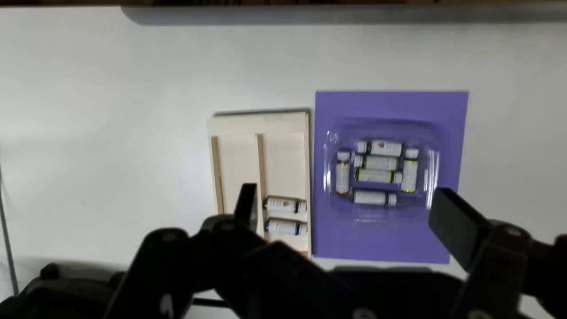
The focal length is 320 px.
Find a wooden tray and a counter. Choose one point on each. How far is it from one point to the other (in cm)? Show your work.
Wooden tray: pixel (259, 123), depth ≈ 58.0 cm
Counter: pixel (110, 88), depth ≈ 62.8 cm
Difference across the image ≈ 30.1 cm
Depth difference = 62.8 - 58.0 = 4.8 cm
Total distance = √(difference across the image² + depth difference²) = √(30.1² + 4.8²) = 30.5 cm
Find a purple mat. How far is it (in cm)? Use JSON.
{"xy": [376, 243], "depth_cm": 62.9}
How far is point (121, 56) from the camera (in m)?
0.61
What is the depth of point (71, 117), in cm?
64.9
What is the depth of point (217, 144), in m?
0.62
